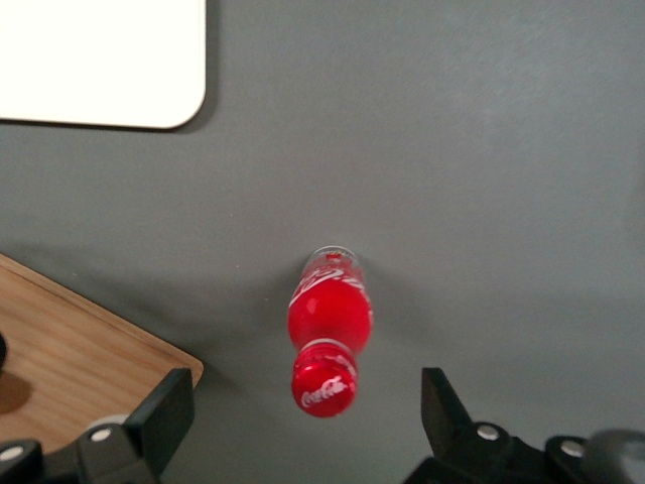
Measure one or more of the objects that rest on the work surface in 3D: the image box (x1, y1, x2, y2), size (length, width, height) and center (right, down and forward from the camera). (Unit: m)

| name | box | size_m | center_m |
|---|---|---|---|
| red coca-cola bottle | [288, 246, 372, 417] | [0.049, 0.043, 0.182] | [0.005, 0.038, 0.257] |

